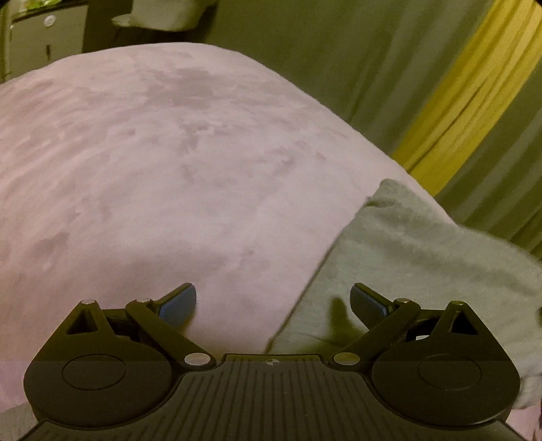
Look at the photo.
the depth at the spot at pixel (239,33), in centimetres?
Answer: 106.5 centimetres.
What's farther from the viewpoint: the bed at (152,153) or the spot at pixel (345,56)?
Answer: The spot at pixel (345,56).
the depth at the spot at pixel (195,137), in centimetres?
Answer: 27.1 centimetres.
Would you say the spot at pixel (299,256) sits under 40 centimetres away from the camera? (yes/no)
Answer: Yes.
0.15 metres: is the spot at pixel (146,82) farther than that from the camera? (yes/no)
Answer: Yes.
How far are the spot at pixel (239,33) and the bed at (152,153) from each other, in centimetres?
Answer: 126.0 centimetres.
